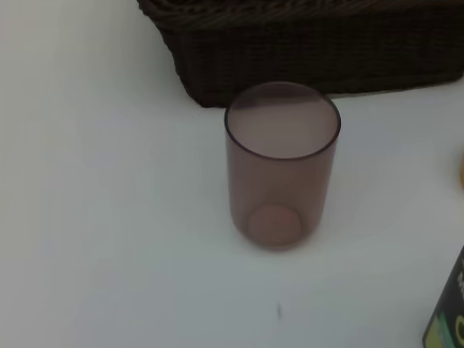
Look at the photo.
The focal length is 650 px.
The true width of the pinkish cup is 0.061 meters.
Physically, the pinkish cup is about 0.106 meters in length.
